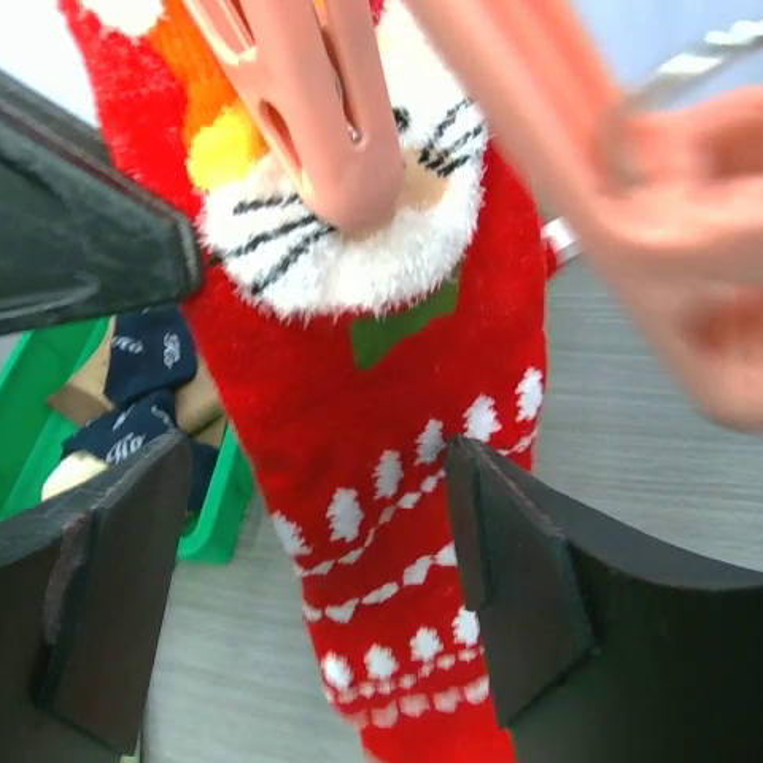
> What's the distance from the claw tips to the clip at (304, 70)?
[1] 6.4 inches [2] 3.5 inches [3] 1.9 inches
[2]
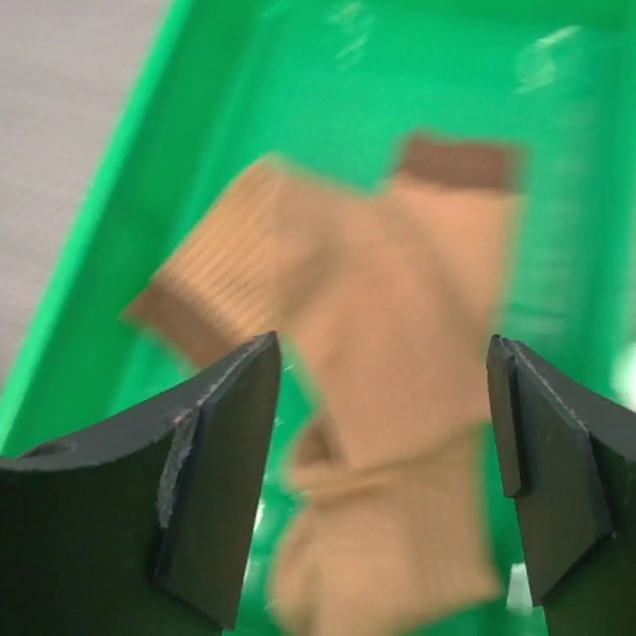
> What's the distance from the claw tips to the green tray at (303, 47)?
[1] 1.7 inches [2] 10.4 inches [3] 3.1 inches [4] 5.7 inches
[2]
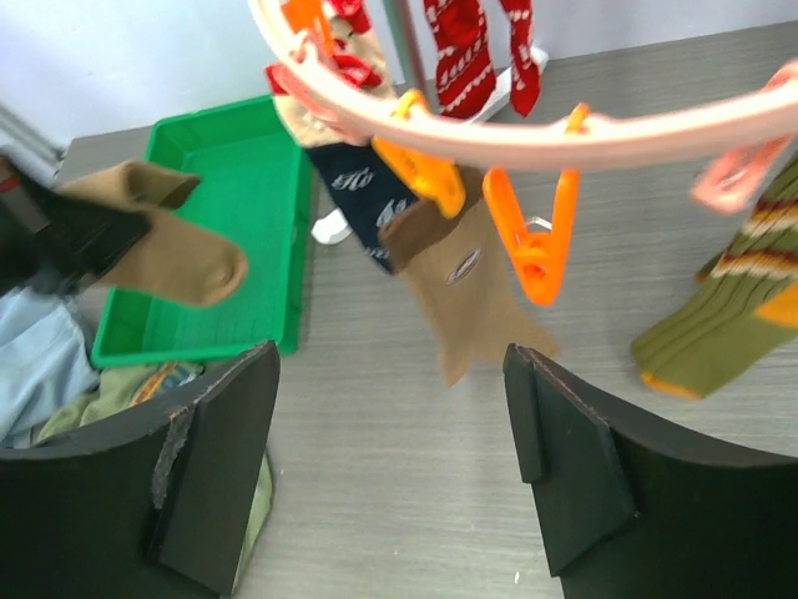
> What's the distance from the claw tips to the tan sock at (181, 262)?
[1] 7.2 inches [2] 13.8 inches [3] 26.5 inches [4] 3.8 inches
[2]
